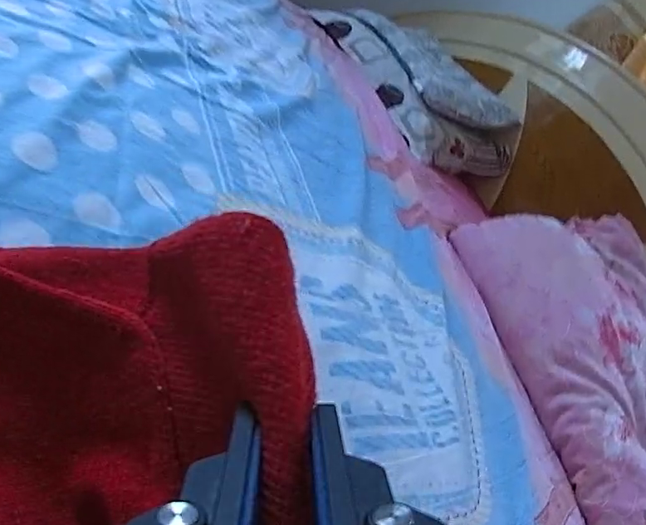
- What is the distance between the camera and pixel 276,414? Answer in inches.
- From the lens, pixel 276,414 is about 4.2 in away.
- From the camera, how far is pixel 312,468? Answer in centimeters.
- Relative to the camera, pixel 312,468 sits at a depth of 9.4 cm.
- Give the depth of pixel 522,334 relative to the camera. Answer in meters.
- Along the camera's viewing axis, pixel 522,334 is 0.711 m out.
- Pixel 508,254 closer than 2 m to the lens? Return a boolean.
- true
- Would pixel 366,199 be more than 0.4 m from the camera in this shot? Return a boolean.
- true
